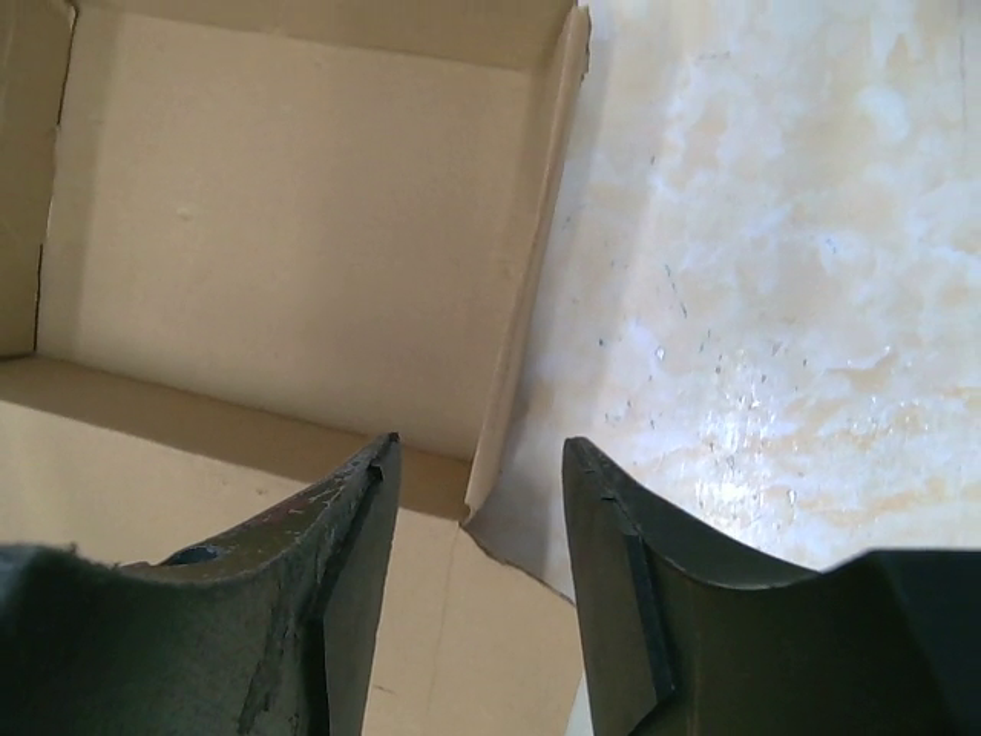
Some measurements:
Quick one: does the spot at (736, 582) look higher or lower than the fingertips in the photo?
In the photo, the spot at (736, 582) appears lower than the fingertips.
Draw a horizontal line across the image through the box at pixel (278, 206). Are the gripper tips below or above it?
The gripper tips appear below the box at pixel (278, 206) in the image.
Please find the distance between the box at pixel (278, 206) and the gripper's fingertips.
Close to 19.7 centimeters.
